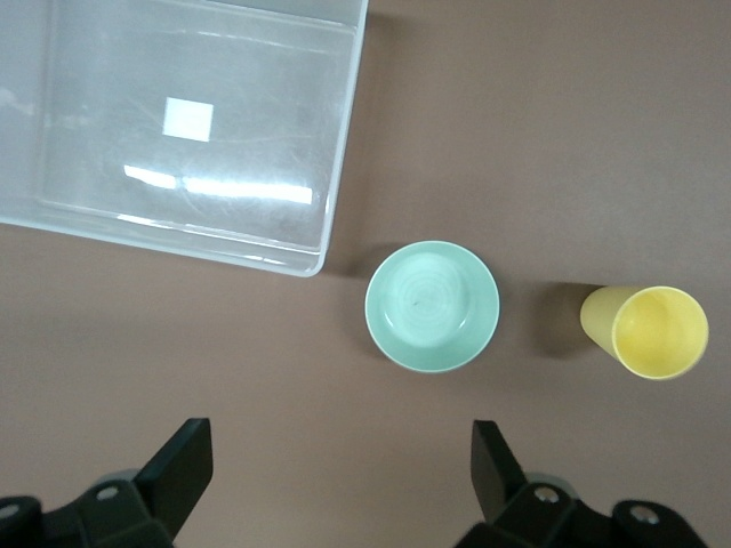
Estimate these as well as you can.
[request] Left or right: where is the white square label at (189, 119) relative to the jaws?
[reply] left
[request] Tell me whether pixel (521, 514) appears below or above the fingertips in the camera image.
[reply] Below.
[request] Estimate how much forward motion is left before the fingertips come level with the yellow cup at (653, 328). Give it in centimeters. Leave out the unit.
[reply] 24.0
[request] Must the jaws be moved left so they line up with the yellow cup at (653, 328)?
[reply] No.
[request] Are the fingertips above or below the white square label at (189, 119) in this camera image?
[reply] Below.
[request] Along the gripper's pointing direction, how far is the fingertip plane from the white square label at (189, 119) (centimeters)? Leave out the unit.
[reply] 27.8
